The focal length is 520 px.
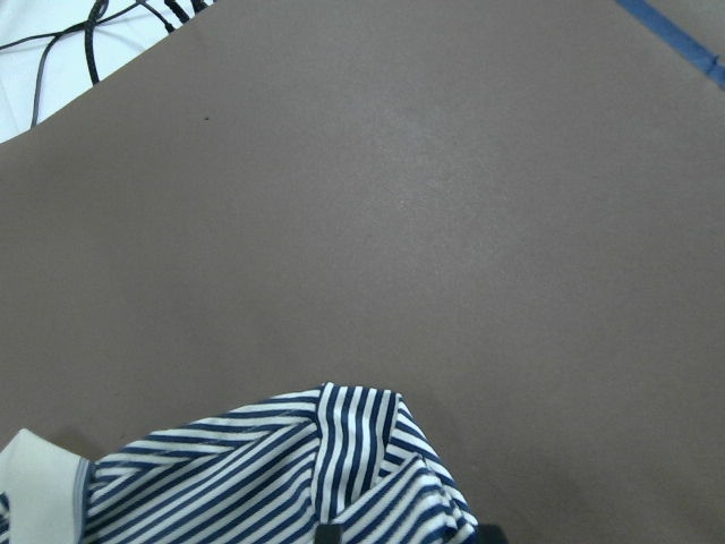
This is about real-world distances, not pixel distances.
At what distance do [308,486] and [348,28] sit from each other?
0.248 meters

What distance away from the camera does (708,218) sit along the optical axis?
0.221 metres

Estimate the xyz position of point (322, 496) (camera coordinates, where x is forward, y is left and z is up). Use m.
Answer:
(0.200, 0.016, -0.087)

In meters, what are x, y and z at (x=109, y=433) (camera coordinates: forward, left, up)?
(0.250, 0.122, -0.078)

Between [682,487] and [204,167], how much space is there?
269 mm

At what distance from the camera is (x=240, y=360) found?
24.7cm

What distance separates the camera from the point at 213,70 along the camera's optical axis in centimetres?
32.0

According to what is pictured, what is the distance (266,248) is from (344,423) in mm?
99

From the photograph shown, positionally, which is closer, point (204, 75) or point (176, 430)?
point (176, 430)

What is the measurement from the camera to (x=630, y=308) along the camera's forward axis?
0.215m

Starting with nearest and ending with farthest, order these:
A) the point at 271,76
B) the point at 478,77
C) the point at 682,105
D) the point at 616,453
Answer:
1. the point at 616,453
2. the point at 682,105
3. the point at 478,77
4. the point at 271,76

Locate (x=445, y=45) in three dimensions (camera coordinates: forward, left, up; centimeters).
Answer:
(28.6, -4.5, 12.2)

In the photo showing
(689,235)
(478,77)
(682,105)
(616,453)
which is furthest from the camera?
(478,77)

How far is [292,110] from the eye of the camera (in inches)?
11.60

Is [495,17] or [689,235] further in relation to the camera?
[495,17]

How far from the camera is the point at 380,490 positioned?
7.18 inches

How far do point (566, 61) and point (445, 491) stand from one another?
213 millimetres

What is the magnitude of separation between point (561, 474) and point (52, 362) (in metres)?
0.250

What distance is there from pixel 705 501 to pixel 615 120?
6.48 inches

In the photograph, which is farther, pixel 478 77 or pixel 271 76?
pixel 271 76

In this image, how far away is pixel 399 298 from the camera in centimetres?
24.0

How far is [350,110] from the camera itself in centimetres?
28.5

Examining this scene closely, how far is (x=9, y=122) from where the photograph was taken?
51.6cm
